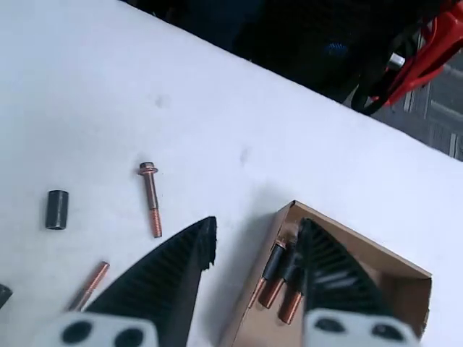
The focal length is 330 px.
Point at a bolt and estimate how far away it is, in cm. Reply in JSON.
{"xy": [150, 197], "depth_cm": 31.4}
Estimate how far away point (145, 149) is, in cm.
33.7
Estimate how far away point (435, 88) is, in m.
1.441
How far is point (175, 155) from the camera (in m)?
0.341
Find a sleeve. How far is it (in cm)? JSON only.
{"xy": [56, 209], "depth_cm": 28.8}
